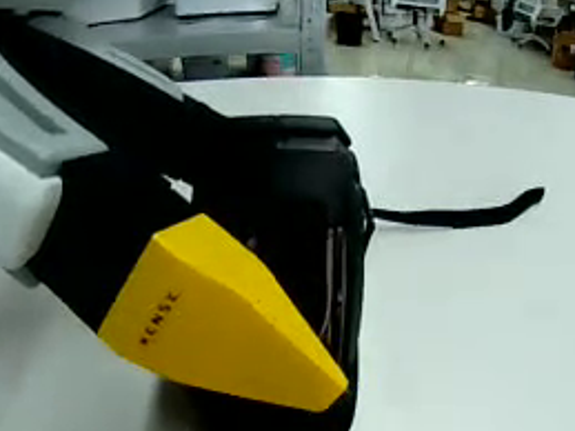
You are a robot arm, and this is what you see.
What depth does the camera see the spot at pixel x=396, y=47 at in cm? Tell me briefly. 394.4cm, roughly.
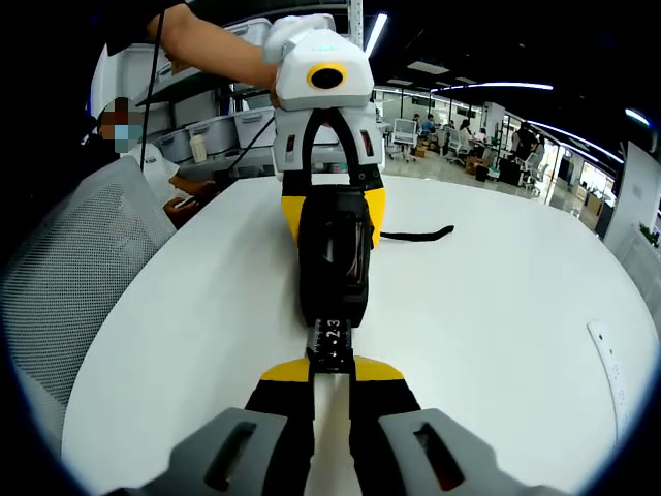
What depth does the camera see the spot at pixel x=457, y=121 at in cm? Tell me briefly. 443.5cm, roughly.
